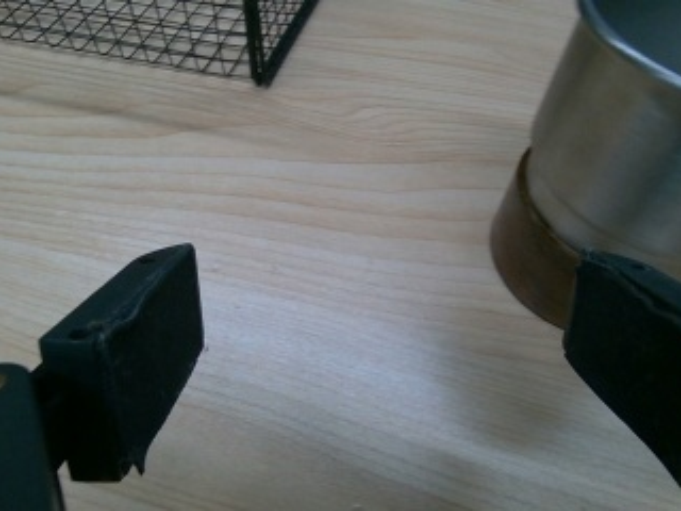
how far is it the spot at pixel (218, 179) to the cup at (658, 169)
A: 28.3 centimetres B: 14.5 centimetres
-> B
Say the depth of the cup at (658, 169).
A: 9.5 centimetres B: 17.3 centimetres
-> A
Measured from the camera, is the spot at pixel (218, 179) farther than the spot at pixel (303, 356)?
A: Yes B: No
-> A
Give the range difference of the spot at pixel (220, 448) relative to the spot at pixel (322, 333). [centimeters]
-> -2.1 centimetres.
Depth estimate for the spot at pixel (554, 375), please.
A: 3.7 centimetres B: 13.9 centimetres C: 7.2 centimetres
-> B
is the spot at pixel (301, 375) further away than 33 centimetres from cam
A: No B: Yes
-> A
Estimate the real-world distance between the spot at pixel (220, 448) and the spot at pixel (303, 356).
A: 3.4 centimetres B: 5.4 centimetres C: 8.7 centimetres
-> A
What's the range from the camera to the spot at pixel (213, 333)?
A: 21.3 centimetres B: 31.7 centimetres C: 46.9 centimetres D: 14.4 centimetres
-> D
